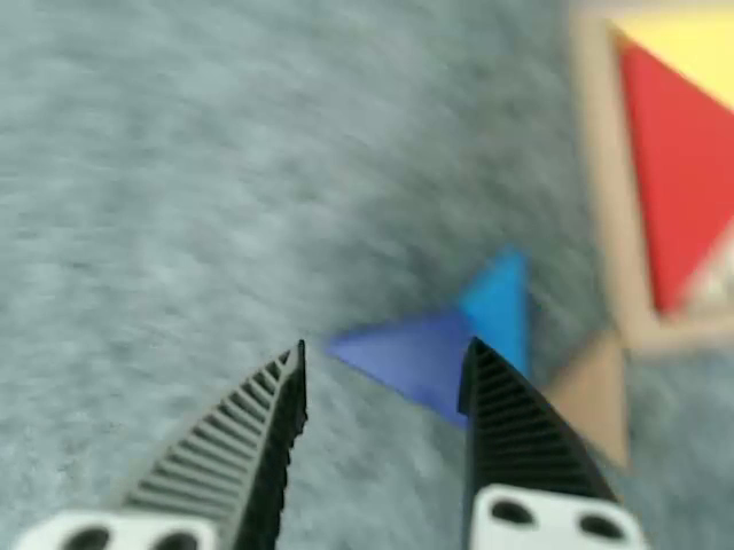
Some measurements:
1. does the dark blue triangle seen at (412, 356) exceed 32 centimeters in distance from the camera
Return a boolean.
False
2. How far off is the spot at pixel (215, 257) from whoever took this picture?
17 centimeters
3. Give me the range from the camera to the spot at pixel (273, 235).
17 centimeters
